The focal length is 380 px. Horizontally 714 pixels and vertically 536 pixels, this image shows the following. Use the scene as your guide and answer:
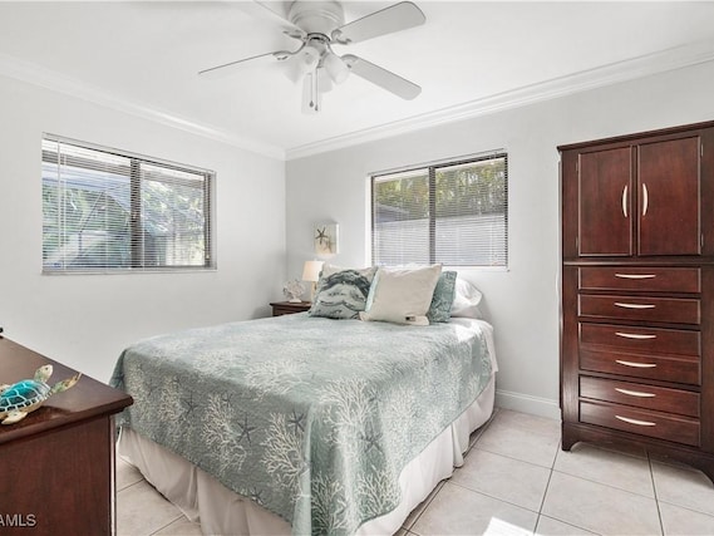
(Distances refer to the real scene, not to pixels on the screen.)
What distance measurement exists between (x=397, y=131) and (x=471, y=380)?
2.36 metres

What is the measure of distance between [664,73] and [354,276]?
244 centimetres

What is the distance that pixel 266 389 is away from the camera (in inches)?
55.2

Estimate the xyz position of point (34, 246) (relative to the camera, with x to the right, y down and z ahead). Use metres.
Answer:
(-2.20, -0.15, 2.58)

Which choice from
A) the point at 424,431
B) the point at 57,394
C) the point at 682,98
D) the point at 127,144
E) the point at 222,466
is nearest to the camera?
the point at 57,394

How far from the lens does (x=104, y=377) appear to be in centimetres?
295

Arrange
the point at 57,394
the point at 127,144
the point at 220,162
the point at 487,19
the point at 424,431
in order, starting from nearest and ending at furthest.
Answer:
the point at 57,394 → the point at 424,431 → the point at 487,19 → the point at 127,144 → the point at 220,162

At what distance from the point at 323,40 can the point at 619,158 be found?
5.71ft

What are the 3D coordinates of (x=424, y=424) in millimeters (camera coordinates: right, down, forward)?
(306, 713, 1749)

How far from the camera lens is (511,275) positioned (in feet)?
9.93

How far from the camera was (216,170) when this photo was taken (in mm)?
3762

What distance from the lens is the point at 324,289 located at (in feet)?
10.0

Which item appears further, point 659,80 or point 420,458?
point 659,80

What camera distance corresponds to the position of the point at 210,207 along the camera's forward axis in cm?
376

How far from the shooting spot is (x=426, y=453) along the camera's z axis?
71.3 inches

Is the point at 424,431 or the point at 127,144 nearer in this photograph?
the point at 424,431

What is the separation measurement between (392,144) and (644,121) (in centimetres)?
193

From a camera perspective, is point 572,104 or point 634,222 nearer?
point 634,222

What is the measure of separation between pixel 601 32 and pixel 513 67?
1.66ft

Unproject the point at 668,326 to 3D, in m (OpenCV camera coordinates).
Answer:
(1.63, 0.31, 2.04)

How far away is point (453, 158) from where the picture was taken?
332 centimetres

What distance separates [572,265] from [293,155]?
317 centimetres

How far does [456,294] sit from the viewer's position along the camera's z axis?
9.93ft
